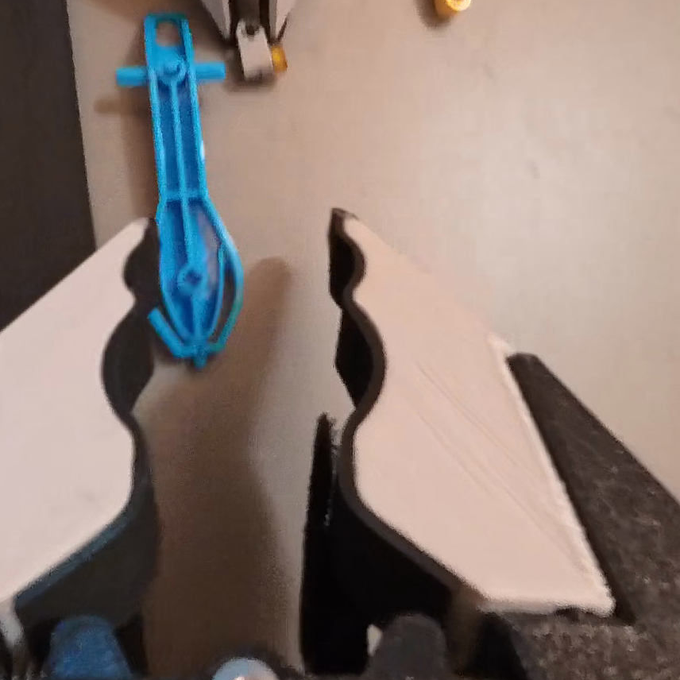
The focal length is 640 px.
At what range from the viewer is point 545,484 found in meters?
0.080

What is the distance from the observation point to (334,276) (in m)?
0.130

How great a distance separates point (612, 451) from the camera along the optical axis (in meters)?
0.085

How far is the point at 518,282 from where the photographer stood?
0.612 feet

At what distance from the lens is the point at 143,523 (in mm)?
72

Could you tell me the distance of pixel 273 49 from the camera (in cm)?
16.7

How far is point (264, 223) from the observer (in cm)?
17.1
